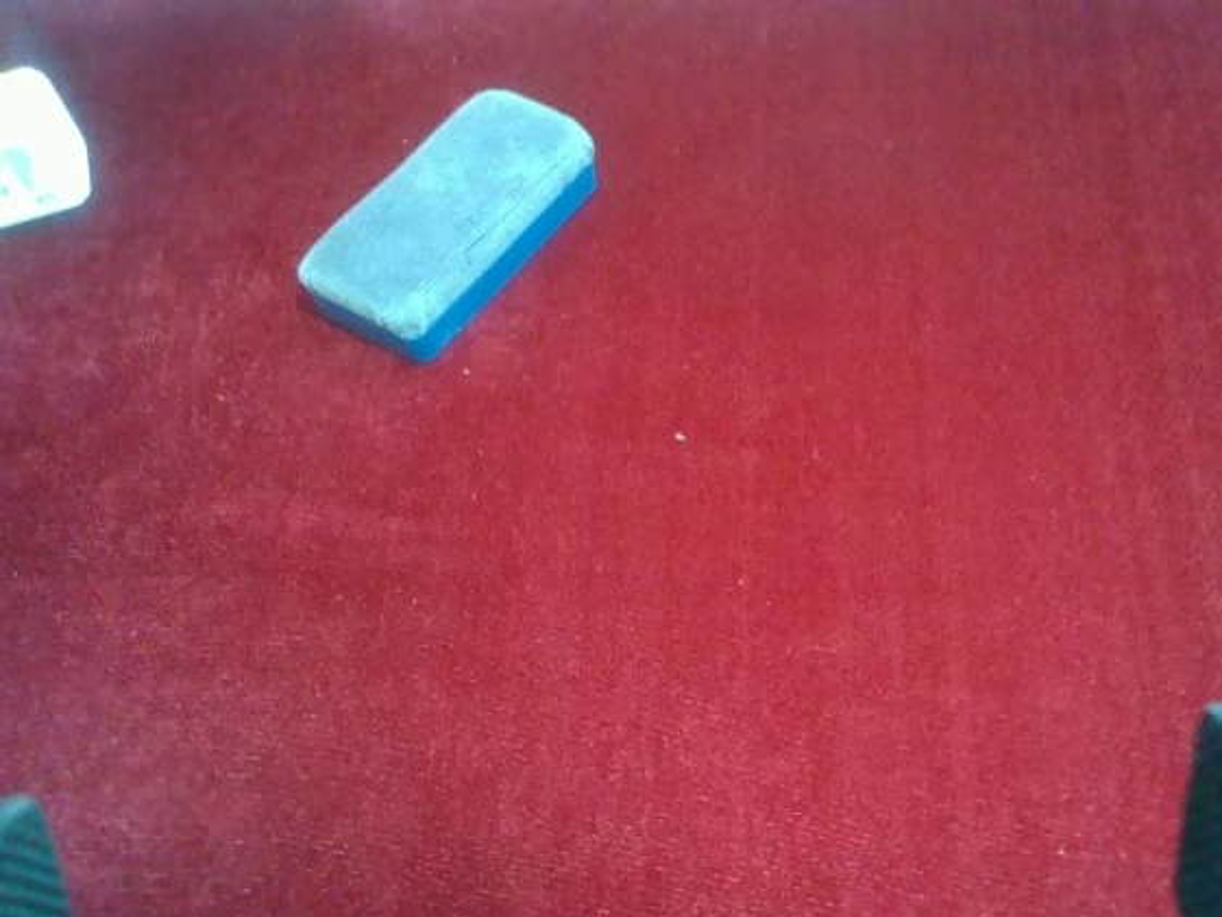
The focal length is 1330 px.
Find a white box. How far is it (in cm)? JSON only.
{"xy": [33, 142], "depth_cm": 50.7}
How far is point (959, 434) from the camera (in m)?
0.45
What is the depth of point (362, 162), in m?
0.54
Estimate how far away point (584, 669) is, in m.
0.41
